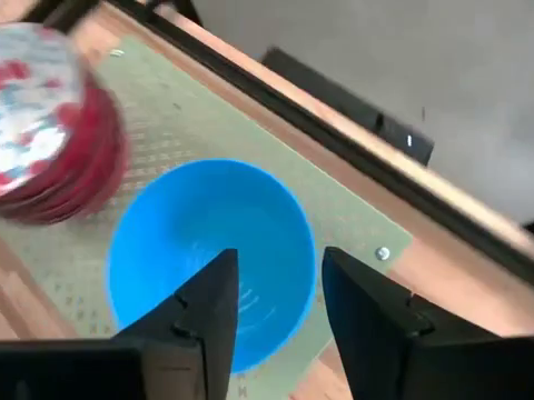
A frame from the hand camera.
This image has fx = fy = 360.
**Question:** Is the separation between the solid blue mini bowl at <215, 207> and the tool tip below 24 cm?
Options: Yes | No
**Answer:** Yes

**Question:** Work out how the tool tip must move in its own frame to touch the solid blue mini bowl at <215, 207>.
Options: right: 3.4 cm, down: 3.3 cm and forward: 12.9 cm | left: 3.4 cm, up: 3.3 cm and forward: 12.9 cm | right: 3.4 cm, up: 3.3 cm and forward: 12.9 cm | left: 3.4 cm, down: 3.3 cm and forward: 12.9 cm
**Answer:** left: 3.4 cm, down: 3.3 cm and forward: 12.9 cm

